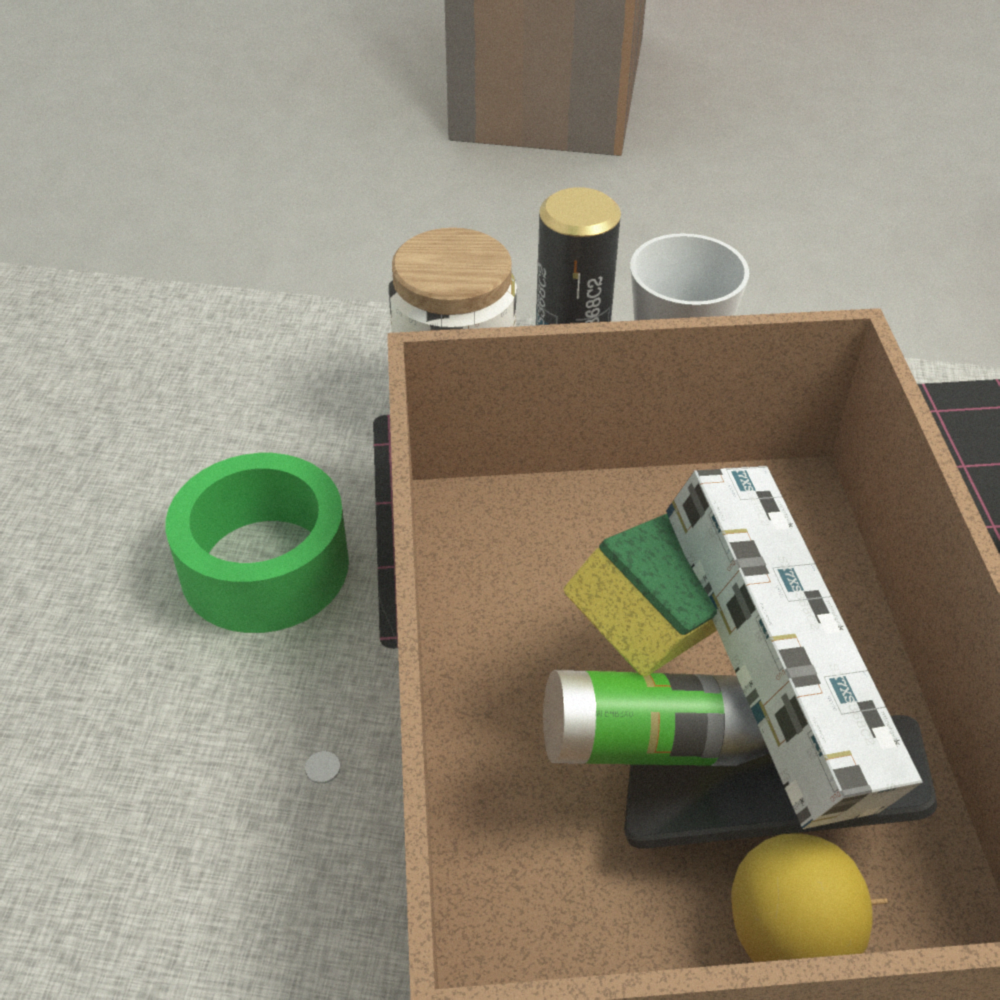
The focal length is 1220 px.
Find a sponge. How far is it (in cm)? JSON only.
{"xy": [644, 595], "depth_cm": 58.0}
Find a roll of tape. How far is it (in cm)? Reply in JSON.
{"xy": [245, 503], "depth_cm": 76.7}
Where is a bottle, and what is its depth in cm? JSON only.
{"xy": [649, 719], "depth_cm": 57.5}
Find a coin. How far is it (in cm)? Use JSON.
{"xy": [322, 767], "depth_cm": 65.8}
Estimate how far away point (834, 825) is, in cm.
57.1
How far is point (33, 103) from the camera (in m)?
2.512
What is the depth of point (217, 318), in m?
0.925
